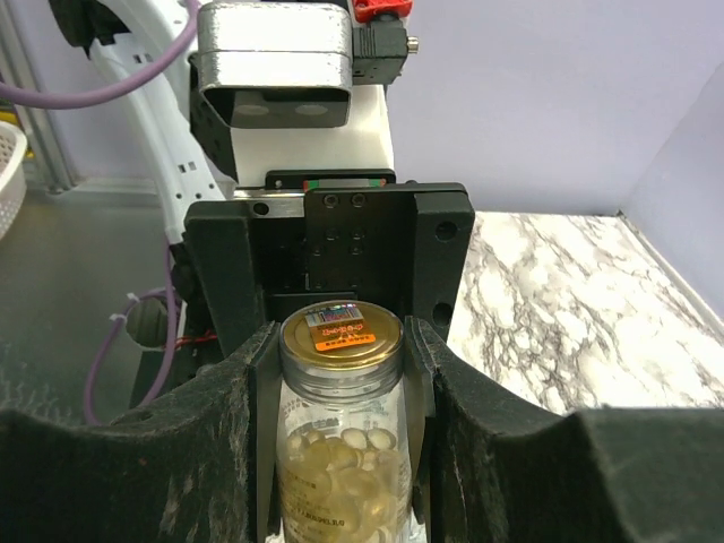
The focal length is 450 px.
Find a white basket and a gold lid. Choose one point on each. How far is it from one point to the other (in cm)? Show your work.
White basket: pixel (14, 141), depth ≈ 60.9 cm
Gold lid: pixel (298, 344), depth ≈ 13.3 cm
Difference in the image plane ≈ 50.8 cm
Depth difference = 60.9 - 13.3 = 47.6 cm
Total distance = sqrt(difference in the image plane^2 + depth difference^2) = sqrt(50.8^2 + 47.6^2) = 69.6 cm
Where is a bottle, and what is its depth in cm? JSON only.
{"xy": [343, 455], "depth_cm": 12.8}
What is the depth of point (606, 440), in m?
0.036
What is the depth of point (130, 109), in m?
0.410
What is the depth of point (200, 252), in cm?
15.3
